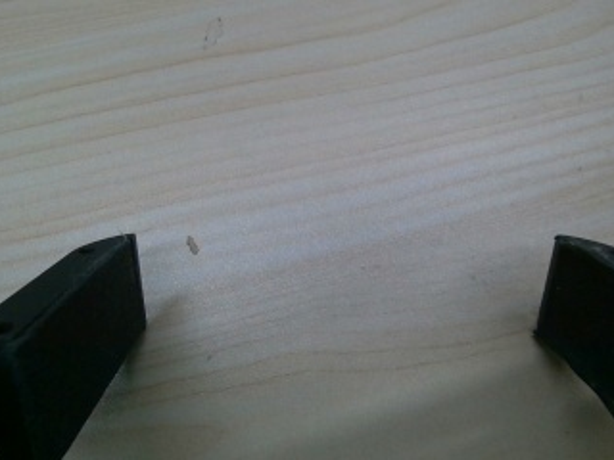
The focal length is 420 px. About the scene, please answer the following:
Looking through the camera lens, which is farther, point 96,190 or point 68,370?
point 96,190

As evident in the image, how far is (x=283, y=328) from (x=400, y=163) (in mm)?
57

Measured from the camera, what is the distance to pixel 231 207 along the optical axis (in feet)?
0.372

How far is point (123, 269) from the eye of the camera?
0.261ft

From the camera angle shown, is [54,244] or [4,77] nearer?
[54,244]

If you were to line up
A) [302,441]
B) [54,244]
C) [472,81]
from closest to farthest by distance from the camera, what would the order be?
[302,441], [54,244], [472,81]

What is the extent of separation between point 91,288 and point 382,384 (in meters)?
0.063

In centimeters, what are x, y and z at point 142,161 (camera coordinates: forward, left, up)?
(12.1, 4.8, 2.0)

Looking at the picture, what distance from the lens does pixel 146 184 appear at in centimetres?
11.7

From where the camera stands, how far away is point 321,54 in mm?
139

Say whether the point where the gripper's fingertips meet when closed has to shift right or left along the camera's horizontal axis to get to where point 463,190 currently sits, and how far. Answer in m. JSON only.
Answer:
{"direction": "right", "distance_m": 0.034}

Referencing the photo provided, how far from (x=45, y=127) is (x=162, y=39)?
1.93 inches

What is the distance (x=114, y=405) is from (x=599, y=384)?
9.8 cm

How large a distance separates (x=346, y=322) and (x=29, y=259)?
0.274 feet

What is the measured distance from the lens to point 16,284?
105 millimetres

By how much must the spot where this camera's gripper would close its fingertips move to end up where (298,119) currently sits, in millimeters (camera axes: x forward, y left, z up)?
(13, 11, 41)

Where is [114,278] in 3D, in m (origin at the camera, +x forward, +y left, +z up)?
(0.076, 0.036, -0.009)

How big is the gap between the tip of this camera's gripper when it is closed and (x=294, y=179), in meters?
0.025

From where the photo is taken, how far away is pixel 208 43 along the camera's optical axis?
0.468 ft

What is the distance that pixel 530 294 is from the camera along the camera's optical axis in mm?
102

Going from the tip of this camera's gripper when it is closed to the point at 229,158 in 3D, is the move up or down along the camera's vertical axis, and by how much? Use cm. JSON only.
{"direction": "up", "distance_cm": 2.8}

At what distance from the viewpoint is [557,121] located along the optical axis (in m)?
0.126

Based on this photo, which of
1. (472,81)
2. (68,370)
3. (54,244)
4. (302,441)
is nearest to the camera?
(68,370)

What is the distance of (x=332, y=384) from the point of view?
93mm

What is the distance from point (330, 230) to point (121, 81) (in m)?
0.087

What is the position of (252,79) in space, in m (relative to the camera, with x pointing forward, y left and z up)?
(0.134, 0.018, 0.049)

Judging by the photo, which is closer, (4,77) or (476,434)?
(476,434)
